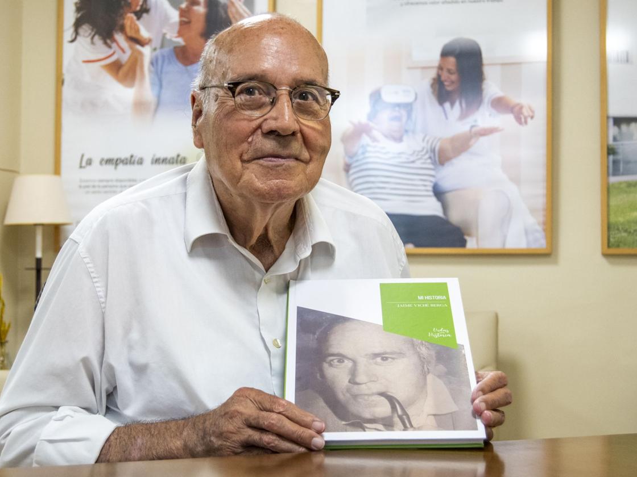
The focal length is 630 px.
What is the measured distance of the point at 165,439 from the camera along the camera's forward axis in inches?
41.6

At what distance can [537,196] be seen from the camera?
3.38 meters

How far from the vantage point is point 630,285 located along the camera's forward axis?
3.37 m

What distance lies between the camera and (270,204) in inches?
49.8

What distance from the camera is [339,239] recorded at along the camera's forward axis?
1.45 m

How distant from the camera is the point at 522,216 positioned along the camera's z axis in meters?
3.38

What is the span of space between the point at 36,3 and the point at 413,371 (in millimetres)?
3622

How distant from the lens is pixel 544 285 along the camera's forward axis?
3.40 meters

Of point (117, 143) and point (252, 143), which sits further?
point (117, 143)

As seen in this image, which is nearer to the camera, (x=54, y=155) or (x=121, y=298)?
(x=121, y=298)

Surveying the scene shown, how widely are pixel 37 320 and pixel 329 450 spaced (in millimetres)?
620

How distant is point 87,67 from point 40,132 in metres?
0.47

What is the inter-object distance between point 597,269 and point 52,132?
3.15 metres

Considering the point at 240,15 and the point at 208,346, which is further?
the point at 240,15

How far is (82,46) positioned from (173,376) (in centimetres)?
303

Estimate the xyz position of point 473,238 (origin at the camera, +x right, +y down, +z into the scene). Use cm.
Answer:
(83, 0, 339)

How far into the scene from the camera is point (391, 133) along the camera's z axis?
11.4ft

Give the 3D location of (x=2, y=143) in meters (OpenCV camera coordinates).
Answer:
(-1.76, -0.53, 3.52)

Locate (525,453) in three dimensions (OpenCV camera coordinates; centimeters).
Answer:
(27, 28, 82)

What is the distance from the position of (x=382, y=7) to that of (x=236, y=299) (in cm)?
270

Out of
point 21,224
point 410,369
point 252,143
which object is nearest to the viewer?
point 410,369

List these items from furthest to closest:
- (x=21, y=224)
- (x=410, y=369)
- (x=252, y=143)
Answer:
(x=21, y=224) > (x=252, y=143) > (x=410, y=369)

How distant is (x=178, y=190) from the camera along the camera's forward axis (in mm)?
1375
